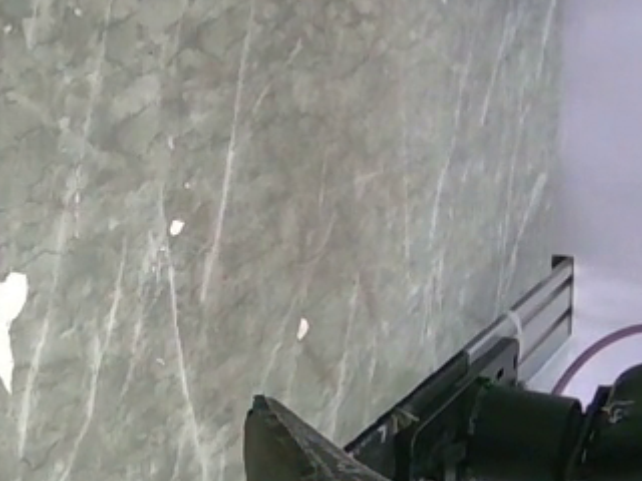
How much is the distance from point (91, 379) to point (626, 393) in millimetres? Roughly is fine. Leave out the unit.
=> 356
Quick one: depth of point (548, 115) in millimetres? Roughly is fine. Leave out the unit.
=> 722
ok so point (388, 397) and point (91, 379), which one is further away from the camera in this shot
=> point (388, 397)
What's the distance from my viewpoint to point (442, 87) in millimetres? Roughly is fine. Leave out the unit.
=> 515
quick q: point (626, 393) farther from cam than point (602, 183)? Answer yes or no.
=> no
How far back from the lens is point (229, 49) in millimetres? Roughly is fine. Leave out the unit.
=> 319
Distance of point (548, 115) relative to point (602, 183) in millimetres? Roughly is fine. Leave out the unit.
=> 111
